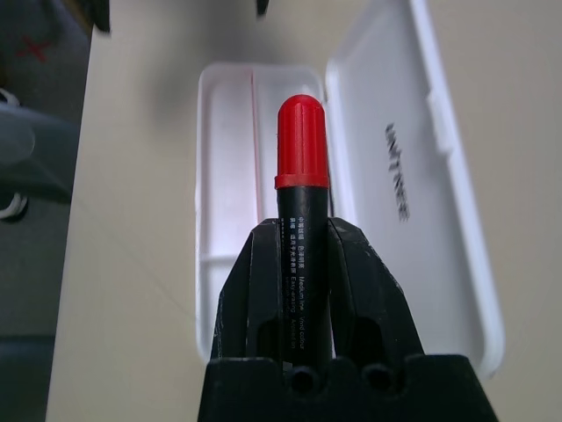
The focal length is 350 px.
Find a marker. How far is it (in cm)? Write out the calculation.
Location: (301, 180)
Edges: (280, 231), (326, 230)
Size in pixels = √((326 - 280)² + (231 - 230)²) = 46 px
Physical size ≈ 1.4 cm
Distance = focal length × physical size / size in pixels = 350 × 1.4 / 46 = 10.7 cm
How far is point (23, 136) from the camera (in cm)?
35.0
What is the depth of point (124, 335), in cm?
19.3
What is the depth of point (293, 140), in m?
0.112
